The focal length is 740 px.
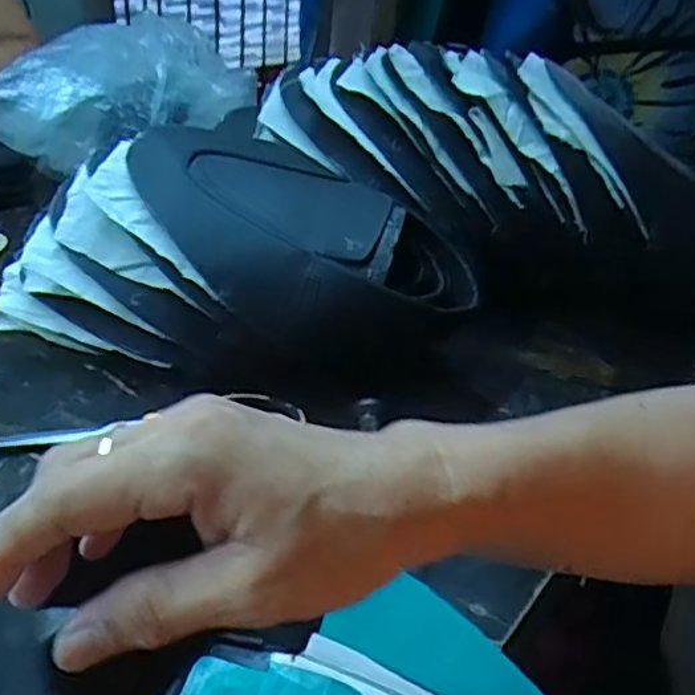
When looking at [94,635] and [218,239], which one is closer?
[94,635]

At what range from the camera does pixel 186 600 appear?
0.21 m

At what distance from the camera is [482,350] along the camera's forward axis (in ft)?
2.01

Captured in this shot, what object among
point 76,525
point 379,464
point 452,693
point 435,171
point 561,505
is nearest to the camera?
point 76,525

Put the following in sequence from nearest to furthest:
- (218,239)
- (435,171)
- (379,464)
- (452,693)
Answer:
1. (379,464)
2. (452,693)
3. (218,239)
4. (435,171)

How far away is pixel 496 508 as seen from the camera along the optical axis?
0.24 metres

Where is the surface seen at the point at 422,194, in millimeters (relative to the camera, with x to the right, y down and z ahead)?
(63, -129, 619)

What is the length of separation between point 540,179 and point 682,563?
1.222 ft

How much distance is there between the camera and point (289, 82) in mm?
648

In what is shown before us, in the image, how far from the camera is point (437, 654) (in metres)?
0.35

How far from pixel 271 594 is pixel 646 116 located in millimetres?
1733

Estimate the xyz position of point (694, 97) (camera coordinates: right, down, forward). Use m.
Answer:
(0.777, -0.560, 1.650)

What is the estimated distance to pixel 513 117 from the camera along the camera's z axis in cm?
60.9

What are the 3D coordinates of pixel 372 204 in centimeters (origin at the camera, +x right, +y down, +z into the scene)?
(1.8, -10.3, 53.5)

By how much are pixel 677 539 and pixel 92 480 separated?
22.1 centimetres

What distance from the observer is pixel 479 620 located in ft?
1.34

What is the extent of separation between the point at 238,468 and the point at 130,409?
0.33 meters

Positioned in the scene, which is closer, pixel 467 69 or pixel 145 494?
pixel 145 494

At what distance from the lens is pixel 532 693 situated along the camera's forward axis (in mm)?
343

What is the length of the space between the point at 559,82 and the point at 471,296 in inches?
9.08

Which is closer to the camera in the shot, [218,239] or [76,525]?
[76,525]

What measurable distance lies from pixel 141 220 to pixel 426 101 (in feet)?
0.88

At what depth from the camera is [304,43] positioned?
2642 mm
